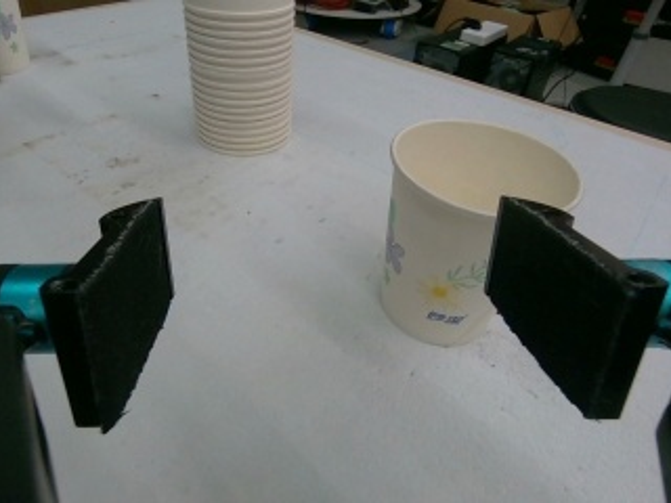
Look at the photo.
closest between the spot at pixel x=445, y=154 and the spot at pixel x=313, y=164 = The spot at pixel x=445, y=154.
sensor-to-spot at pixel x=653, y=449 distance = 18.5 cm.
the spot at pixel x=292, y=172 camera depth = 31.0 cm.
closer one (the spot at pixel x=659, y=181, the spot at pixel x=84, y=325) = The spot at pixel x=84, y=325.
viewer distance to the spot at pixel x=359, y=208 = 28.6 cm.
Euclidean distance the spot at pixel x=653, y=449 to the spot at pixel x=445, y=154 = 14.2 cm.
